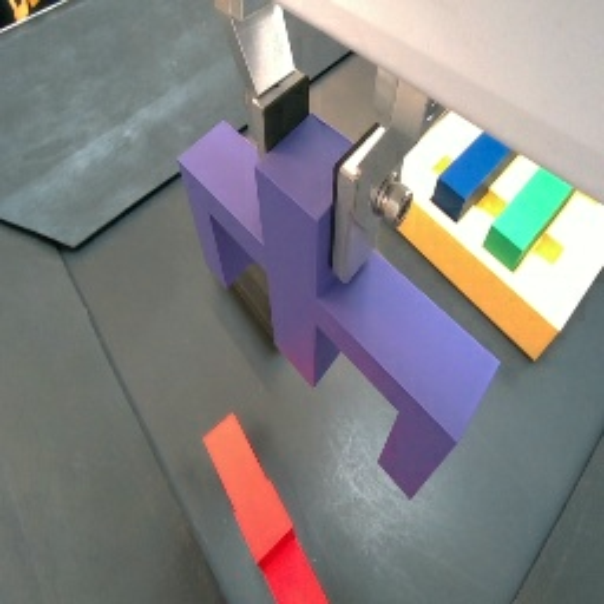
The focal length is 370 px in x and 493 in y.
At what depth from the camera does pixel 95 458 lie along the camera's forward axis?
0.34 m

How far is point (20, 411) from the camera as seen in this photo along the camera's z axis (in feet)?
1.16

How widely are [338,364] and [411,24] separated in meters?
0.36

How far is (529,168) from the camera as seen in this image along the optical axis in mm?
452

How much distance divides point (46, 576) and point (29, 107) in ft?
1.35

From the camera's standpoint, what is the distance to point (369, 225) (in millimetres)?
129

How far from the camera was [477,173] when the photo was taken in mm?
415

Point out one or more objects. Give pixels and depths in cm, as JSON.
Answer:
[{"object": "board", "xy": [524, 274], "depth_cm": 38.7}]

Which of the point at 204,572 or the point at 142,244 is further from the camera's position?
the point at 142,244

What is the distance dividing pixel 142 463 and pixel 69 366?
115 millimetres

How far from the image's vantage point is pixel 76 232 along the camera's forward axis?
1.611 feet

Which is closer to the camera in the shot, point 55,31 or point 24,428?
point 24,428

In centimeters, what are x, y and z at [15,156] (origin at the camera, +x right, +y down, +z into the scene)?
(-34.8, -13.5, 45.4)

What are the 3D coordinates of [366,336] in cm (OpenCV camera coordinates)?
(2.7, 1.0, 14.1)

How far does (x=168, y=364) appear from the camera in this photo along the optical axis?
0.42 meters

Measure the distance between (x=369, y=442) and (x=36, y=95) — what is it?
511mm

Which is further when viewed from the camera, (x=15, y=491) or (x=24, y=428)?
(x=24, y=428)

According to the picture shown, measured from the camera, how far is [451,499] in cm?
34.8
